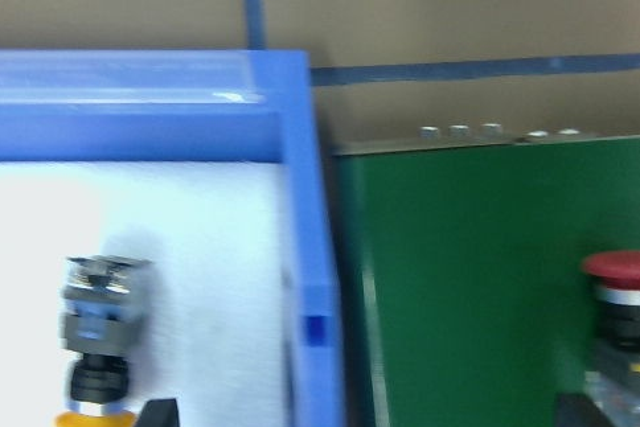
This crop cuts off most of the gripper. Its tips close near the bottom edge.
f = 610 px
Is it a move to the right to line the TCP up with the red button located at (623, 269)? Yep
find the forward offset of the red button located at (623, 269) from the fingertips along the approach axis
(in centimetres) Just the number. 11
